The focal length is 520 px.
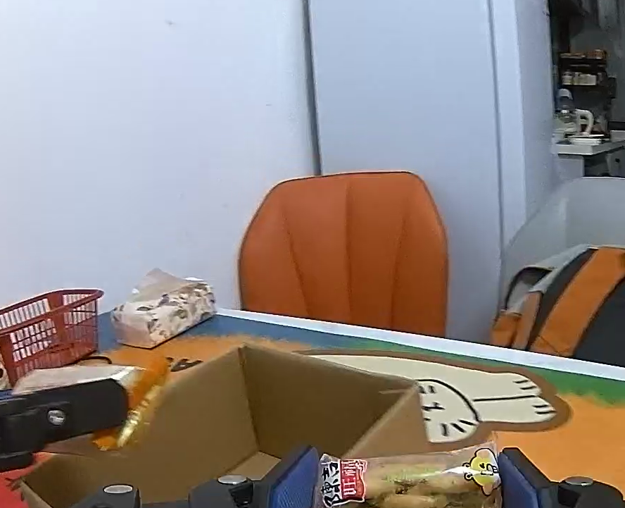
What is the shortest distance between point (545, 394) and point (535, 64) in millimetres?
1015

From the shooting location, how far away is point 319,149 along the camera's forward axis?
1412 millimetres

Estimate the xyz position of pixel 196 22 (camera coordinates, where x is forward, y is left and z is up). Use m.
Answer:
(1.072, 0.272, 0.513)

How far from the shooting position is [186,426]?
0.354 metres

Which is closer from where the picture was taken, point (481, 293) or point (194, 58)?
point (194, 58)

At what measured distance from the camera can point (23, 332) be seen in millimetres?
603

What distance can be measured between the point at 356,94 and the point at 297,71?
0.591 feet

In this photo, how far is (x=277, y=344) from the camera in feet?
2.209

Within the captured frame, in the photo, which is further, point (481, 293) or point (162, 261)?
point (481, 293)

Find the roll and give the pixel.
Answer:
[74,376]

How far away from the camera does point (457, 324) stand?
1.234 meters

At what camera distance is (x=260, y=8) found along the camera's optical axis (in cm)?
121.1

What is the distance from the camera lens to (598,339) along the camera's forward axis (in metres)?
0.670

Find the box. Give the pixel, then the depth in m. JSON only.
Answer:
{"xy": [264, 422], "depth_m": 0.402}

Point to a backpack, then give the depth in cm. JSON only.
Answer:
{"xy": [623, 302], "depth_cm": 68.6}

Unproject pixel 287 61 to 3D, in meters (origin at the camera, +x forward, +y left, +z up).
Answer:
(1.304, 0.078, 0.498)

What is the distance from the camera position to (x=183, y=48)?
1.057m

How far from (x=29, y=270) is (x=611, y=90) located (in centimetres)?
305.6

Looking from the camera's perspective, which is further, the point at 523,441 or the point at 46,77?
the point at 46,77

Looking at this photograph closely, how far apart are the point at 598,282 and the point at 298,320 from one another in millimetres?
465
